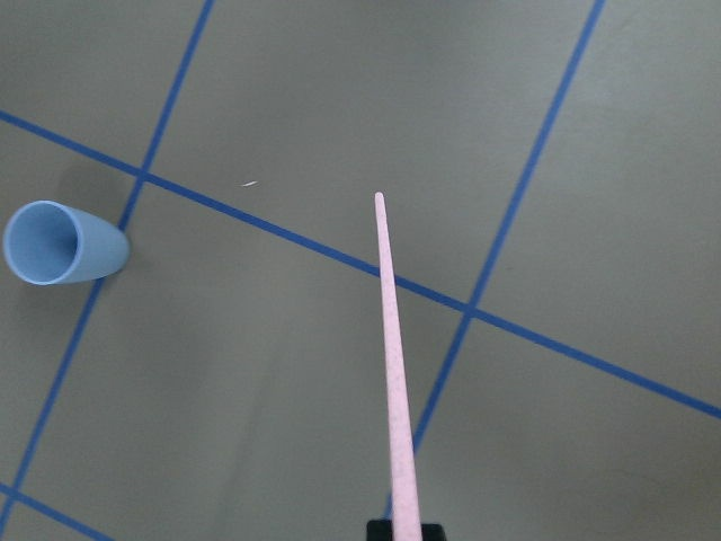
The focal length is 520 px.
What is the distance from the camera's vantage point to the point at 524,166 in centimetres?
54.8

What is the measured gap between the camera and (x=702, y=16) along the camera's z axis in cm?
53.6

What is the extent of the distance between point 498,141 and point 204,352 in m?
0.39

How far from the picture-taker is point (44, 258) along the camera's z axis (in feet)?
1.74

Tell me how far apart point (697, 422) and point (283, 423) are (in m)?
0.43

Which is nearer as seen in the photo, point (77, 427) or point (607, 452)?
point (607, 452)

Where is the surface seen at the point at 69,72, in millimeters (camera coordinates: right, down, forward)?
(-338, -227, 599)

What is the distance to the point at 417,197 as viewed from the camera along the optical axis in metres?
0.56

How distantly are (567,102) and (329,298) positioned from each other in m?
0.33

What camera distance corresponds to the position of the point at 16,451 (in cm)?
59.4

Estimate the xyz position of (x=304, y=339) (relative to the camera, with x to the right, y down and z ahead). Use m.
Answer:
(-0.062, 0.077, 0.566)

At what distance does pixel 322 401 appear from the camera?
0.56 metres

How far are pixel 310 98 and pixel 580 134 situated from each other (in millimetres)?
290

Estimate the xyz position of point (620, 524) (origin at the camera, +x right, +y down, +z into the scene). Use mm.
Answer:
(264, 261, 530)

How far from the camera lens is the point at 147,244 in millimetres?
586

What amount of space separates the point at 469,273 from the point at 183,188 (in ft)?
1.08

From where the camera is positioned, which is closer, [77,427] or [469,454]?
[469,454]

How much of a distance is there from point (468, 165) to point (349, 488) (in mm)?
367

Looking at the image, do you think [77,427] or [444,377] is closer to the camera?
[444,377]

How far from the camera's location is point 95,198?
59.3 cm

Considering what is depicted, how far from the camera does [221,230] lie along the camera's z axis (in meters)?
0.58
